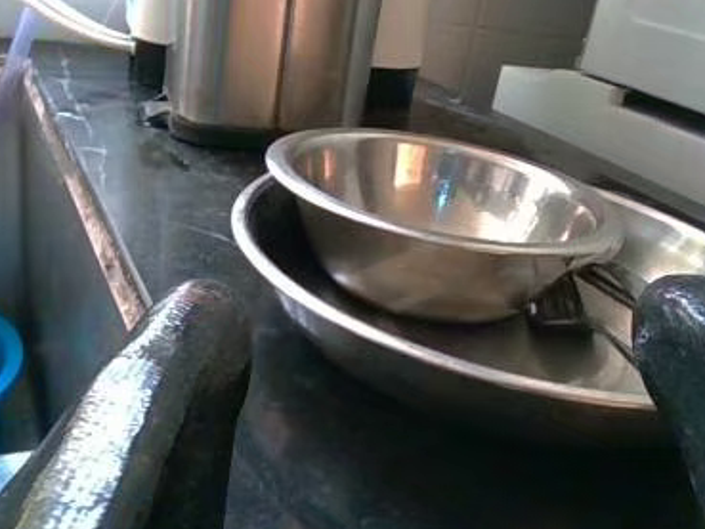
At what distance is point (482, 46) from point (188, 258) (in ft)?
1.769

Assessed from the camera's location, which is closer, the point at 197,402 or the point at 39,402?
the point at 197,402

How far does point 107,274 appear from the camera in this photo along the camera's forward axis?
257 millimetres

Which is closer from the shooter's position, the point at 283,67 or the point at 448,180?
the point at 448,180

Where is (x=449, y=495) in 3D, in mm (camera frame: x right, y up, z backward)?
(22, -52, -171)

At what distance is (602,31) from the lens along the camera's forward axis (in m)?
0.563

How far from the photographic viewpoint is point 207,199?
320mm

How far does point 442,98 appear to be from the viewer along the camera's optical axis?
0.608 metres

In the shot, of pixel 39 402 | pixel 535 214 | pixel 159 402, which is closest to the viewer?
pixel 159 402

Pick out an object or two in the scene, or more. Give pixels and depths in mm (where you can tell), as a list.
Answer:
- steel bowl [434,218]
- wide steel plate [386,354]: 176 mm

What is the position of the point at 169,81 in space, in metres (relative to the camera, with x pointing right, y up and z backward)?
(-0.100, 0.100, -0.415)

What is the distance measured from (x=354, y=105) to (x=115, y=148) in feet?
0.415

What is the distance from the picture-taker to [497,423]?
0.181 meters

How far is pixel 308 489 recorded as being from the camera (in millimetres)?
167

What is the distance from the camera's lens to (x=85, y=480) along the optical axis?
6.2 centimetres

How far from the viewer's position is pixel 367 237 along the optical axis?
0.218 m

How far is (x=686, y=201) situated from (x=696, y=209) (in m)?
0.014
